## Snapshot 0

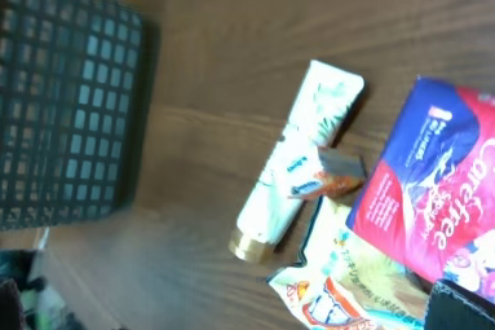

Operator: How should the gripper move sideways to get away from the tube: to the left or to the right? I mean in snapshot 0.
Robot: left
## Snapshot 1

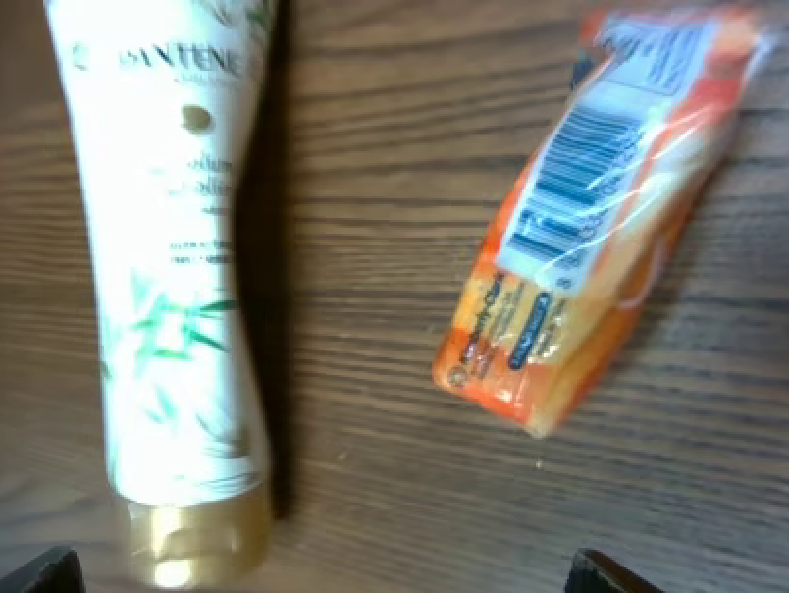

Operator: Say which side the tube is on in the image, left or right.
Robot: left
